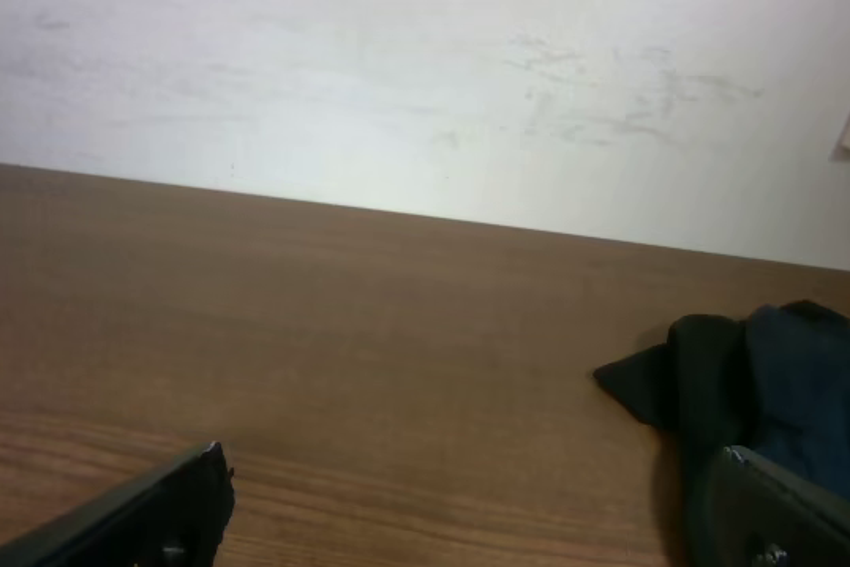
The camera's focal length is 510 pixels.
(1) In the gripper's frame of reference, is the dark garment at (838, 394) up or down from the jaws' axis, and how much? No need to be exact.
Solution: 12 cm down
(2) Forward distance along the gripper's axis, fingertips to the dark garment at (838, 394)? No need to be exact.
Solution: 18 cm
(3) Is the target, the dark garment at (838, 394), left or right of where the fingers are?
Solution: right
